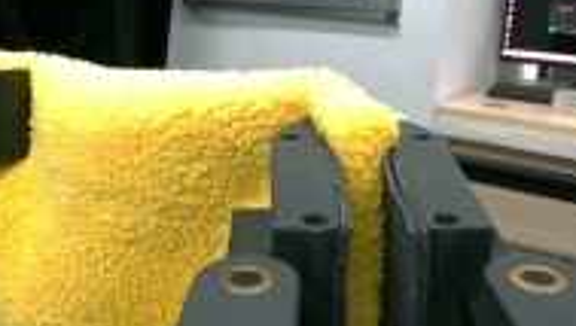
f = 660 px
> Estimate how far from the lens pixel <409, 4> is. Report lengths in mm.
1460 mm
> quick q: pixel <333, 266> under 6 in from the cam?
yes
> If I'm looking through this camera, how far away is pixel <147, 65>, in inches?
64.9 in
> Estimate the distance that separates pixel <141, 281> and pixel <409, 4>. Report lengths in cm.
140.5 cm
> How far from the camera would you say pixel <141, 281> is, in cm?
14.2 cm
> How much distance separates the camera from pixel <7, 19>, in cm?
149.3 cm
